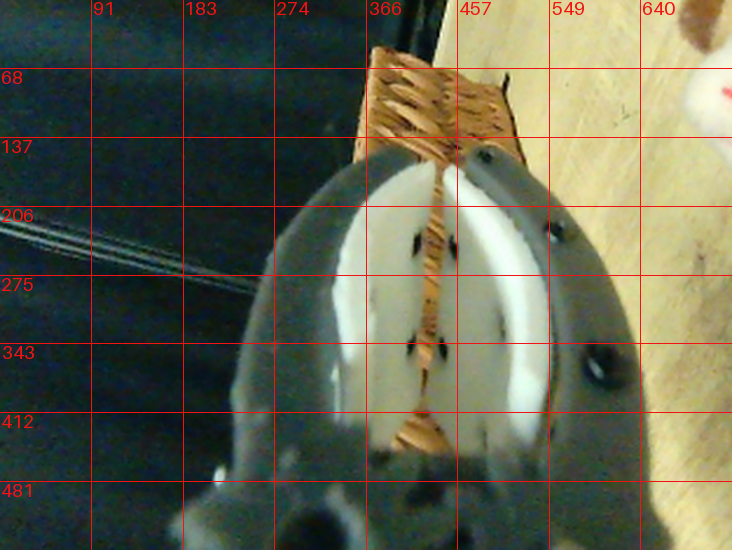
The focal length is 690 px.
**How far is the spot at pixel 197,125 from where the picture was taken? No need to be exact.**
63 centimeters

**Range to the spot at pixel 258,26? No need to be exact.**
58 centimeters

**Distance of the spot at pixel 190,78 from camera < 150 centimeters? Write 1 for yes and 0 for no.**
1

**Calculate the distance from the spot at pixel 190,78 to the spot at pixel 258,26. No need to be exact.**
8 centimeters

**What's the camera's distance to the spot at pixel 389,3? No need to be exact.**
56 centimeters

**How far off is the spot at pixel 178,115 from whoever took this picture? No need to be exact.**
63 centimeters

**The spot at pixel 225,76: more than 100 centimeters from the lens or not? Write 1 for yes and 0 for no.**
0

